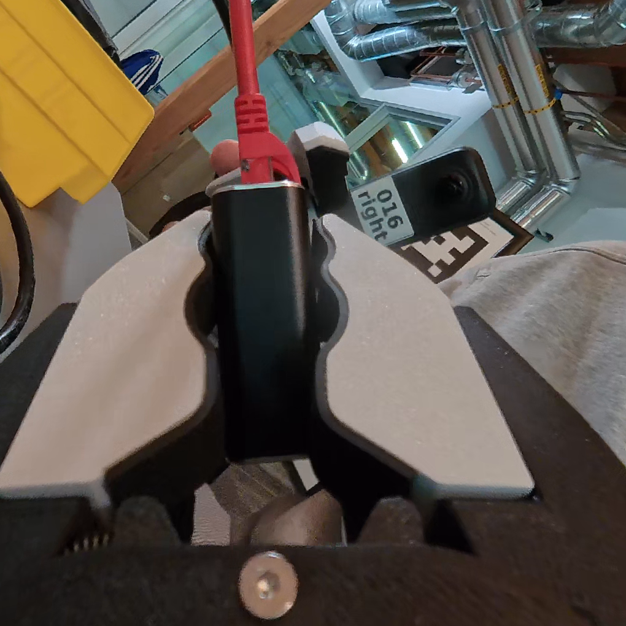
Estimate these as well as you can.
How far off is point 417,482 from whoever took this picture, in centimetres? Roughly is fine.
7 centimetres.
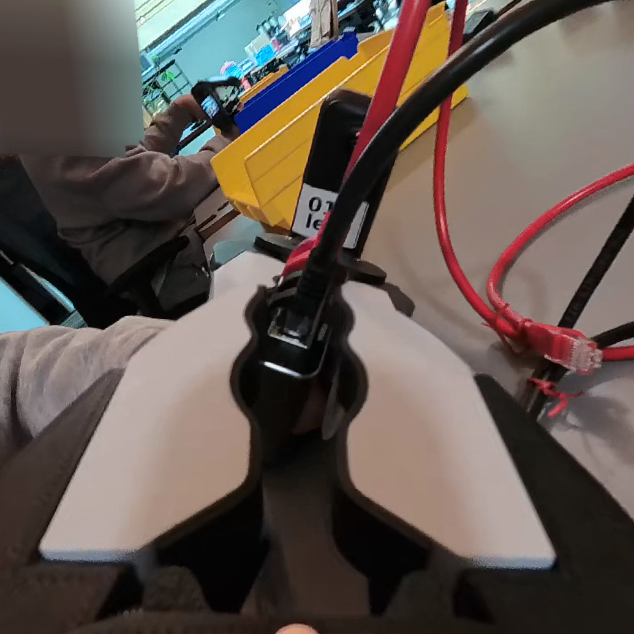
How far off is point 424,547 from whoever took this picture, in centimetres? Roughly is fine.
7 centimetres.
